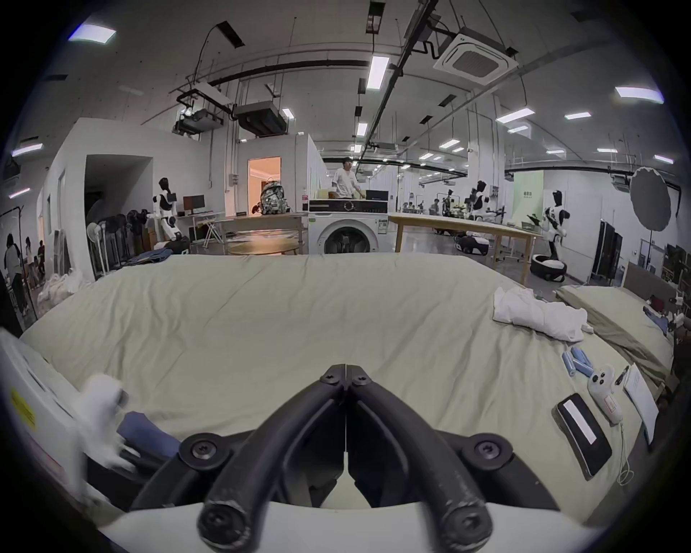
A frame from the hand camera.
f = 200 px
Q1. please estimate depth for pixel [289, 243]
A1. 1.90 m

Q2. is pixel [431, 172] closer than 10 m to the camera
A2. yes

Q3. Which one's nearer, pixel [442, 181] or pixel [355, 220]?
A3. pixel [355, 220]

